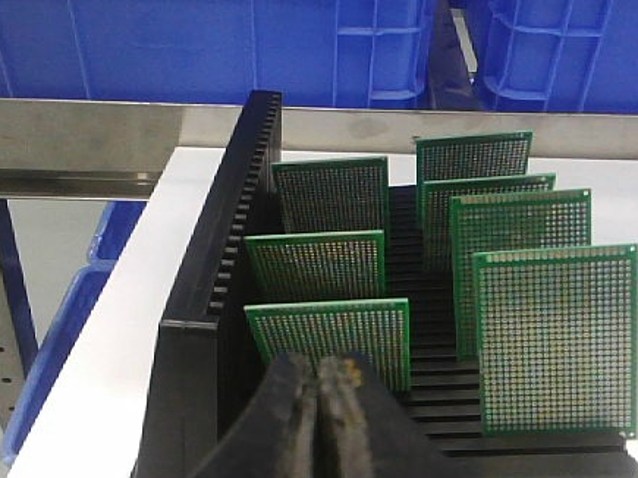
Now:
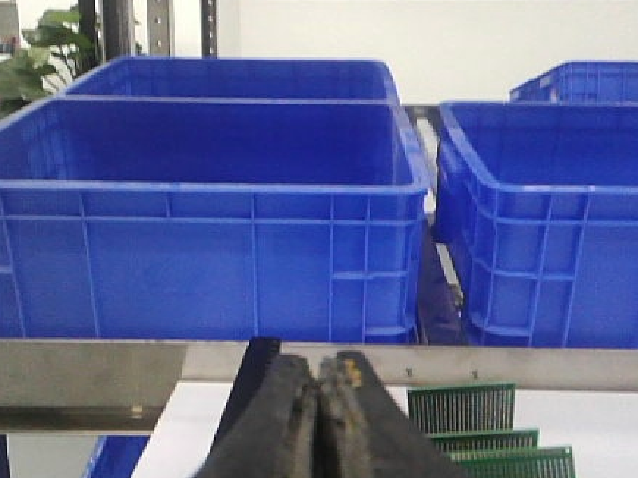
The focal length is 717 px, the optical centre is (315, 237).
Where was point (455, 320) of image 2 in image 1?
[467, 86]
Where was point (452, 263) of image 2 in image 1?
[466, 27]
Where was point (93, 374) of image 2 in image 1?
[87, 137]
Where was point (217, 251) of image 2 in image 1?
[212, 1]
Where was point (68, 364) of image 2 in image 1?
[60, 125]
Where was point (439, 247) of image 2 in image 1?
[453, 10]
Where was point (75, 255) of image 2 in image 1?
[56, 4]
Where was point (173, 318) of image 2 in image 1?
[168, 78]
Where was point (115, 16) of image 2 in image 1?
out of view
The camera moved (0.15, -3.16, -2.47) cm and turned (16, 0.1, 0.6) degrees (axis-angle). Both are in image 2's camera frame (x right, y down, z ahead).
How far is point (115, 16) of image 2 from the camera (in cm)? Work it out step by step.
In image 1: out of view, so can't triangulate
Depth ≈ 130.3 cm
